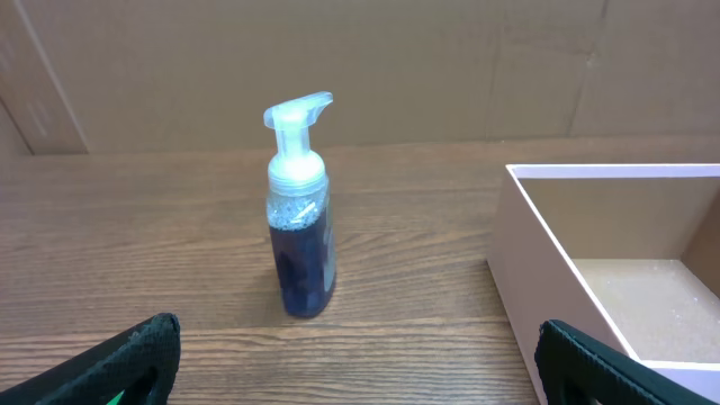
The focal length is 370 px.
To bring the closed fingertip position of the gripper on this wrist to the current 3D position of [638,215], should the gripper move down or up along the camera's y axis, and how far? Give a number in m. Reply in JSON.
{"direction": "up", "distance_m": 0.023}

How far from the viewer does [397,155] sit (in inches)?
22.41

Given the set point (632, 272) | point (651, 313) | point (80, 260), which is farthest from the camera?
point (80, 260)

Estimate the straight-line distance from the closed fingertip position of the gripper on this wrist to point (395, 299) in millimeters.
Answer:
230

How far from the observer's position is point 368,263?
357 millimetres

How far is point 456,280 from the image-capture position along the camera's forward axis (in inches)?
13.16

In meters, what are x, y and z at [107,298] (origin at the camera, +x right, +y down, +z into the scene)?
(-0.229, 0.086, 0.327)

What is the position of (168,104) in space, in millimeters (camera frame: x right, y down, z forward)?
(-304, -157, 572)

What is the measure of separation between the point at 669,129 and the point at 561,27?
0.921 ft

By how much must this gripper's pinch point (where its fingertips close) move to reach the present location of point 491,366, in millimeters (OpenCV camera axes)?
(94, 83, 165)

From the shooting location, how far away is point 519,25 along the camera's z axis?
52.1cm

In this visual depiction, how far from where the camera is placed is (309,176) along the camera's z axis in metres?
0.257

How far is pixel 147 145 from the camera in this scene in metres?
0.609

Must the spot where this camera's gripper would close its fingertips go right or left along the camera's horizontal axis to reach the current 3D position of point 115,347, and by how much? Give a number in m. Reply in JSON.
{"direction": "left", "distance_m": 0.048}

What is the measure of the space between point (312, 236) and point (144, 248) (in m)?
0.233

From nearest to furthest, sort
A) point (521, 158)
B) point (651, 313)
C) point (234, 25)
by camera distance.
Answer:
1. point (651, 313)
2. point (234, 25)
3. point (521, 158)

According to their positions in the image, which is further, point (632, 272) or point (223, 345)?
point (632, 272)

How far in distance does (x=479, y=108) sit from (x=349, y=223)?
1.043 ft

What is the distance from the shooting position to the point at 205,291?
331mm

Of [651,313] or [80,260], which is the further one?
[80,260]

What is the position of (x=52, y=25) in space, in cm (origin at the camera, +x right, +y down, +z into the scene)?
(-43.4, -25.1, 50.9)

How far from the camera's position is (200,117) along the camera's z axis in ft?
1.916

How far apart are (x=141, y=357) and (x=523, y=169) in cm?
30.0

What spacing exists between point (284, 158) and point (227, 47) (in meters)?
0.366

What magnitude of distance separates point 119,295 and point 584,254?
1.440 ft

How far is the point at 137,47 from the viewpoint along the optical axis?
0.526 metres

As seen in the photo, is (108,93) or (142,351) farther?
(108,93)
